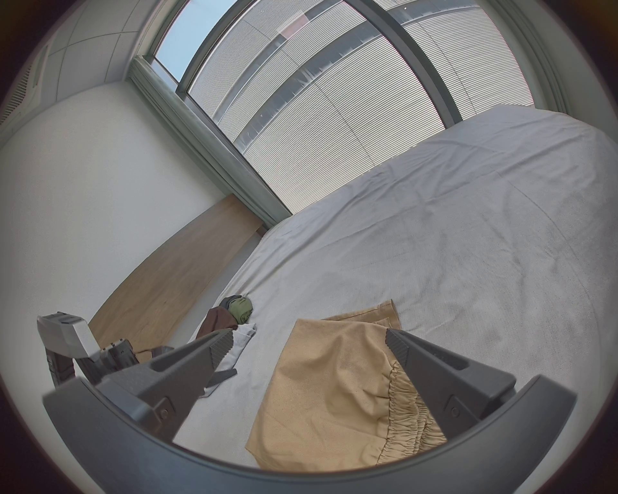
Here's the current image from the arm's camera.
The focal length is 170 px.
Depth check: which is nearer the camera, the point at (x=393, y=117) or the point at (x=248, y=201)?
point at (x=393, y=117)
Verify: the point at (x=436, y=286) has smaller depth from the camera than the point at (x=208, y=184). True or false?
True
Can you measure the point at (x=393, y=117) to the point at (x=298, y=346) in cm?
124.4
Less than 50cm from the camera: is that where the point at (x=377, y=304) is? True or false?
True
At what distance from the camera does the point at (x=298, y=346) appear in cm?
25.6
What is the true 3D distance from the point at (x=377, y=304) to the point at (x=436, y=286) in cm?
9.9
how far is it the point at (x=421, y=122) to the point at (x=208, y=184)
Measure in cm.
168.3
